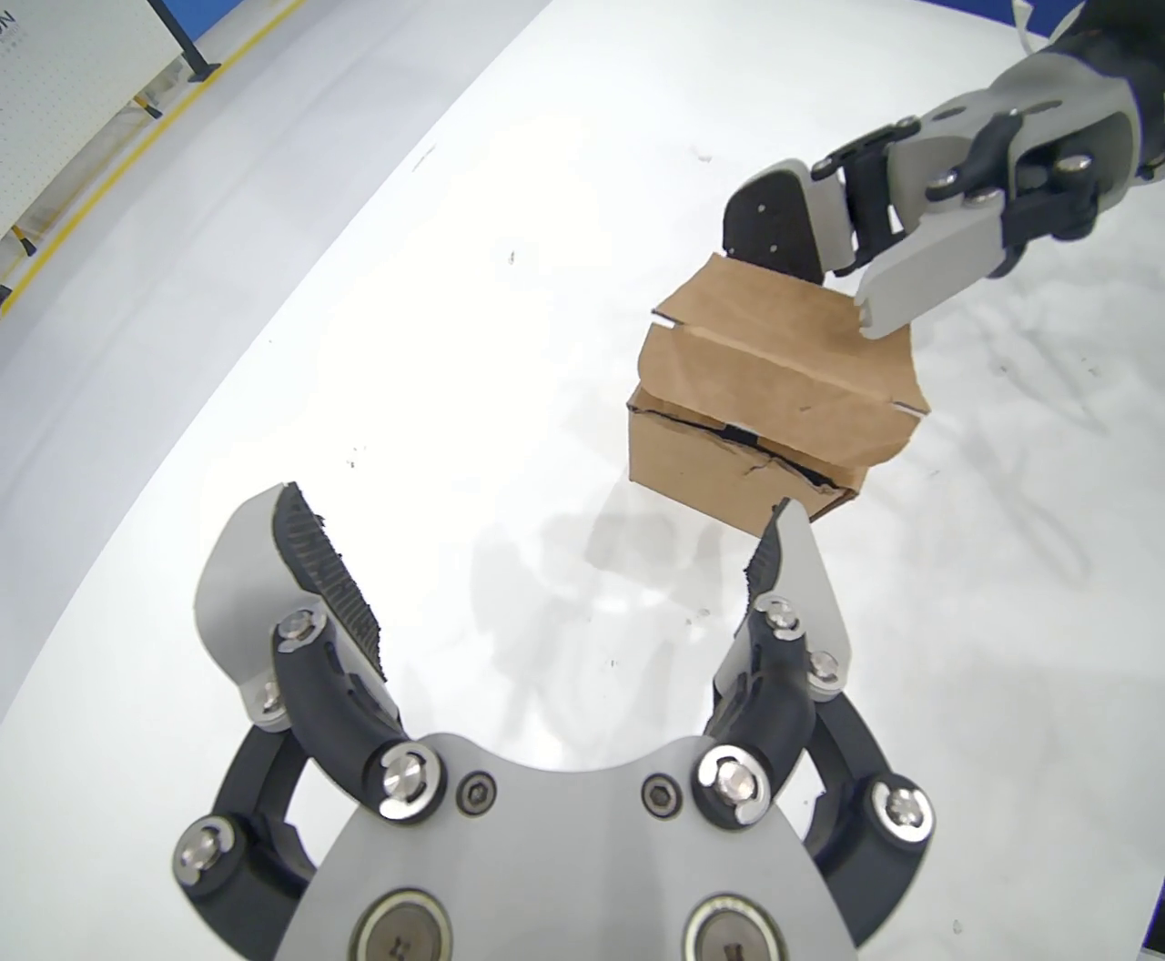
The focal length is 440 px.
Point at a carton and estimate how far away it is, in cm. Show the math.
Location: (762, 395)
Edge pixels: (644, 345), (890, 457)
Span in pixels = √((890 − 644)² + (457 − 345)²) = 270 px
True span ≈ 8.3 cm
Depth = focal length × true span ÷ span in pixels = 440 × 8.3 ÷ 270 = 13.5 cm
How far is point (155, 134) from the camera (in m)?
1.734
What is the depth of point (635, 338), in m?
0.268
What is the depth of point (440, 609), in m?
0.230
